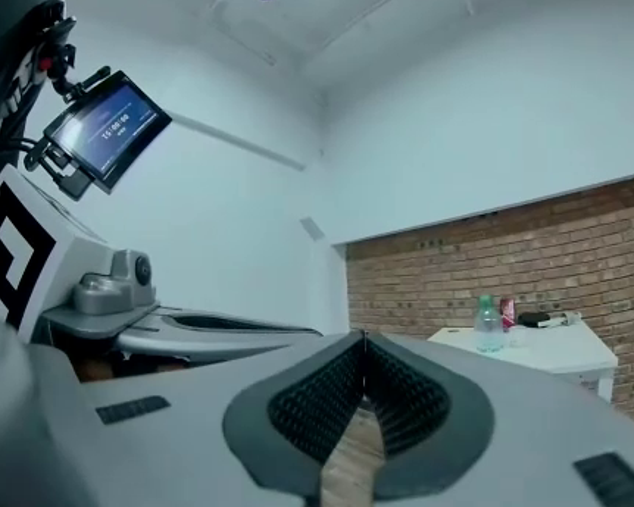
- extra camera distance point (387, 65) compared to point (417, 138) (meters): 0.21
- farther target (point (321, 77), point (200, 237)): point (321, 77)
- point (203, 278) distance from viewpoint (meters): 1.38
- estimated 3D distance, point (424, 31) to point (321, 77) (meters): 1.15
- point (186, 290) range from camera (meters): 1.30
